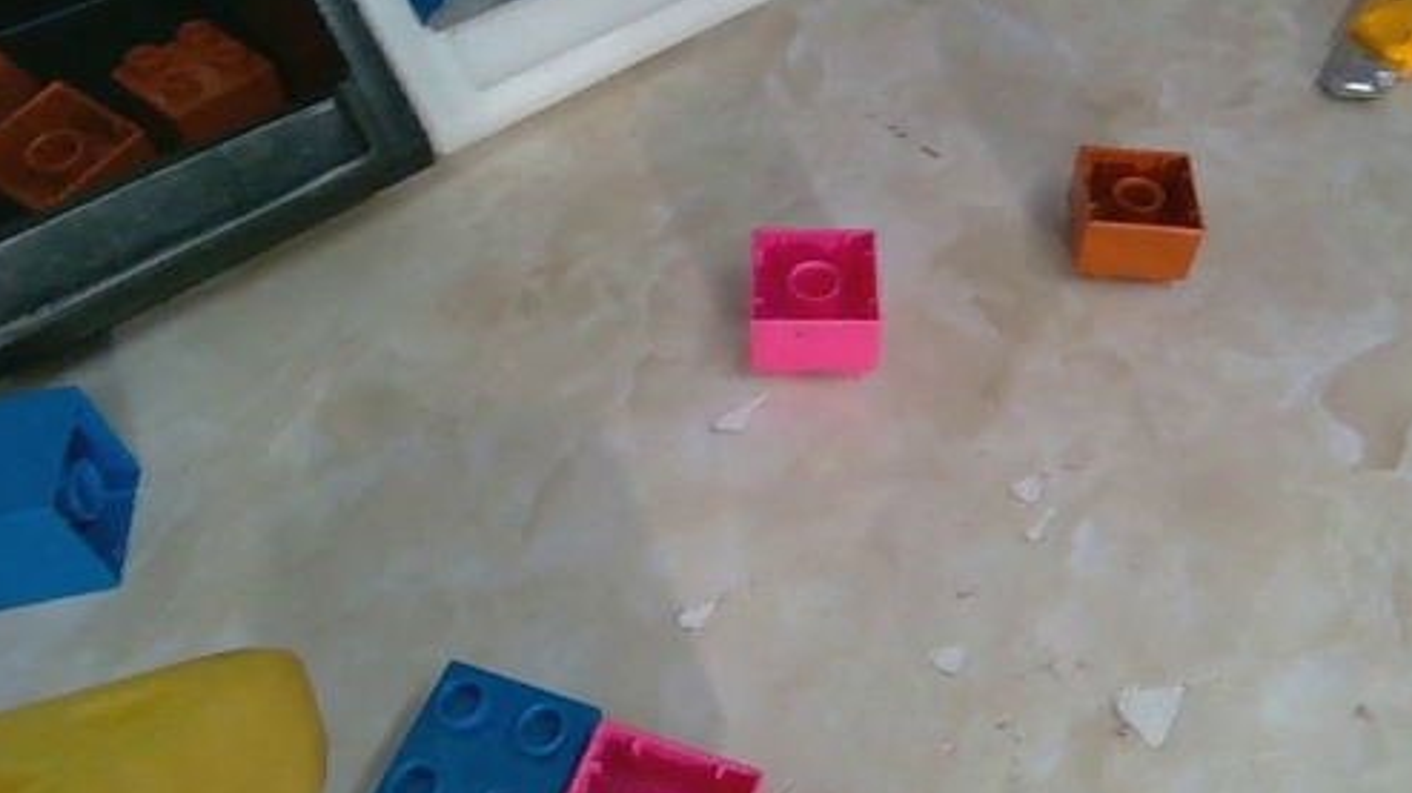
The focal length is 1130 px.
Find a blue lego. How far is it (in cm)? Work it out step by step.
Position in the image: (58, 476)
Endpoints: (55, 390), (55, 596)
Size in pixels = 596 - 390 = 206 px
True size ~ 4.3 cm
Distance from the camera = focal length * true size / size in pixels = 1130 * 4.3 / 206 = 23.6 cm
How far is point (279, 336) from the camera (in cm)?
28.6
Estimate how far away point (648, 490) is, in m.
0.26
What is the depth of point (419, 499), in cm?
25.7
